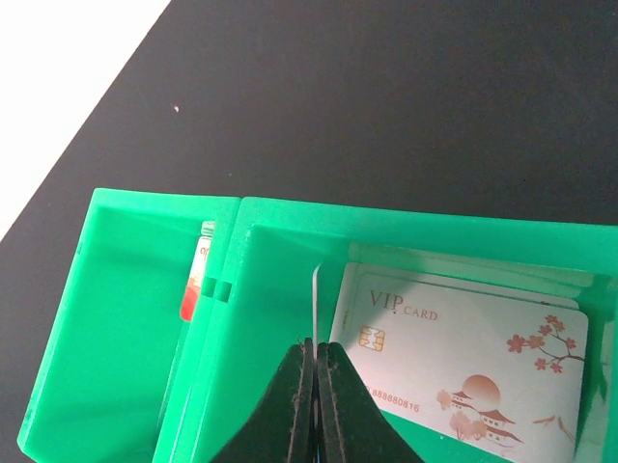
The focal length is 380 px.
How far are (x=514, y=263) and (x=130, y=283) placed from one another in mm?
206

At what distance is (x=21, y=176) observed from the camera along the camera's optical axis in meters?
0.47

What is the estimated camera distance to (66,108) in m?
0.44

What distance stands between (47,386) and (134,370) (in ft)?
0.15

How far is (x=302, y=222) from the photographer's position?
120mm

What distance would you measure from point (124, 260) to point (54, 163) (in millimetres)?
356

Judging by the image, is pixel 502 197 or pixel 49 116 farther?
pixel 49 116

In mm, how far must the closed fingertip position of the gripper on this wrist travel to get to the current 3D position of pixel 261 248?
51

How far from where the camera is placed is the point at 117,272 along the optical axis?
0.22 m

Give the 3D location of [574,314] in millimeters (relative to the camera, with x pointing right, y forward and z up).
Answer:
(90, 125, -28)

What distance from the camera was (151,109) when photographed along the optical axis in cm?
36.1

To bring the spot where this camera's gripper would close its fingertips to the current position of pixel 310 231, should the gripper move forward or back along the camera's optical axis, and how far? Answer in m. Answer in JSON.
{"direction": "forward", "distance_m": 0.023}

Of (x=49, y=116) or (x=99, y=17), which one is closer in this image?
(x=99, y=17)

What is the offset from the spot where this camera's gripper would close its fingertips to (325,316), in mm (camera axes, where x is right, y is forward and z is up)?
(7, 79, -6)

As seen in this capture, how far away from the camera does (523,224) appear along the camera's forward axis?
0.09 meters

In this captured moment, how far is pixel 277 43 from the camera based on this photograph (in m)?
0.27

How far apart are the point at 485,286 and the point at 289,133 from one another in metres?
0.15

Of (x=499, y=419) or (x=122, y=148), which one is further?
(x=122, y=148)

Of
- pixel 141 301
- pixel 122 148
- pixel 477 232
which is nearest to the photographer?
pixel 477 232

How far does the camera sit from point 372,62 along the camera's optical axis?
220mm

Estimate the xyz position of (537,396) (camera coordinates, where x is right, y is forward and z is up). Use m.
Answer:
(0.078, 0.126, -0.056)

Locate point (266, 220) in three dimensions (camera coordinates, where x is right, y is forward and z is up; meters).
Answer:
(-0.013, 0.129, 0.004)

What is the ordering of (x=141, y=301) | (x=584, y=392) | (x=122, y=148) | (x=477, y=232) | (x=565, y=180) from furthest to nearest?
(x=122, y=148) → (x=141, y=301) → (x=565, y=180) → (x=584, y=392) → (x=477, y=232)

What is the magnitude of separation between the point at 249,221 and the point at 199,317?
1.55 inches

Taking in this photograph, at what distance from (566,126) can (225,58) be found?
253mm

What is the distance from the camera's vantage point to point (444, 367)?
0.14m

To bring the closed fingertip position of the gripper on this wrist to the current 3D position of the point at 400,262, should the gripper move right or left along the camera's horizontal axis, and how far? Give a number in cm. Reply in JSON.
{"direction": "right", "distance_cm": 3.4}
